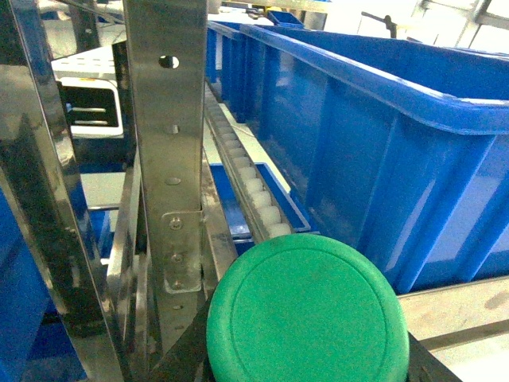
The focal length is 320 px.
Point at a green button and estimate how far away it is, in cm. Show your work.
Location: (305, 315)
Edges: (210, 307), (401, 307)
Apparent size = 401 - 210 = 191 px
Actual size: about 4.0 cm
Distance from the camera = focal length * actual size / apparent size = 320 * 4.0 / 191 = 6.7 cm
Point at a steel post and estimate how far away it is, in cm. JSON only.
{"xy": [167, 135], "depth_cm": 23.7}
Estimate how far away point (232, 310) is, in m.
0.066
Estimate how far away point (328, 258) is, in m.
0.071
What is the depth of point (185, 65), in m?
0.208
